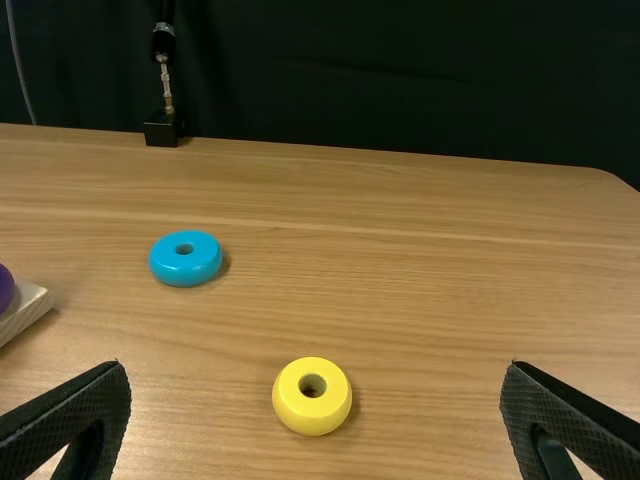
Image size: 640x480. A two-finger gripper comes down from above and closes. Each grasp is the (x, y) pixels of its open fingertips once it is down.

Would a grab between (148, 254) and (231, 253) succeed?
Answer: Yes

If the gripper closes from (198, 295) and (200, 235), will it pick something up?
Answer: Yes

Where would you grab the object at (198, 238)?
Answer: [[137, 271], [233, 256]]

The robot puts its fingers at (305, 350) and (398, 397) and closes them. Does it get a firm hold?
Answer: No

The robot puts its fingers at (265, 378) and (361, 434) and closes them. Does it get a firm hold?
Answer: Yes

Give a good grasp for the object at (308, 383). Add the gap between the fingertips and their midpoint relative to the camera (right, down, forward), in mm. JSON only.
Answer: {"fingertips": [[256, 396], [366, 410]], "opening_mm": 70, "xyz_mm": [-2, 102, 244]}

